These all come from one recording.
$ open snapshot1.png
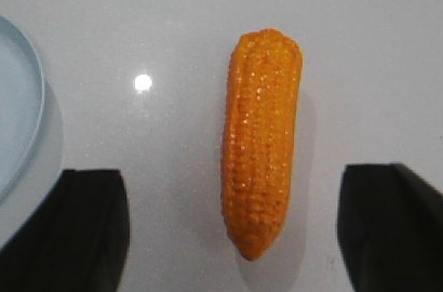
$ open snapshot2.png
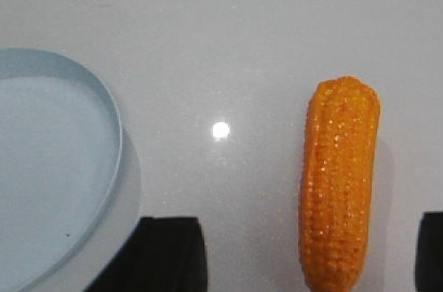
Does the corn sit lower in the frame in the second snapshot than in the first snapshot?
Yes.
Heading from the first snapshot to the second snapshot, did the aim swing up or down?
Up.
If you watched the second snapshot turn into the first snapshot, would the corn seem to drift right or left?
Left.
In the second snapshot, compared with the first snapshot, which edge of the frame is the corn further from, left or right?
Left.
